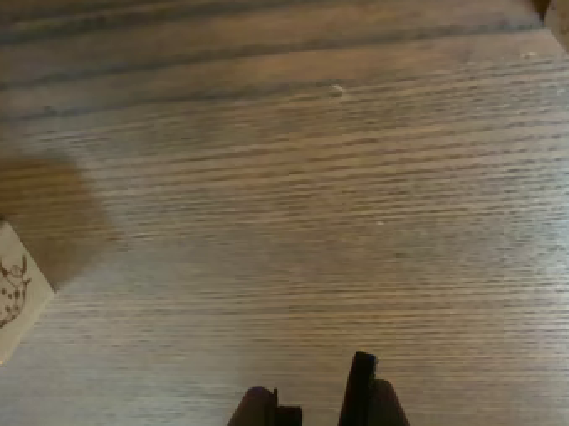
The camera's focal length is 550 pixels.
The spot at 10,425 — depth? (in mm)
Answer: Approx. 228 millimetres.
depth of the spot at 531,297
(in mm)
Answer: Approx. 148 millimetres.
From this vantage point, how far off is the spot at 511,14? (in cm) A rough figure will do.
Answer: Approx. 11 centimetres.
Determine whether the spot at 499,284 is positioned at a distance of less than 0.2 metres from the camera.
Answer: Yes.
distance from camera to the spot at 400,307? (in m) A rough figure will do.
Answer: Approx. 0.16 metres.
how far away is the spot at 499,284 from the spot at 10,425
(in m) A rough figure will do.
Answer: Approx. 0.20 metres.
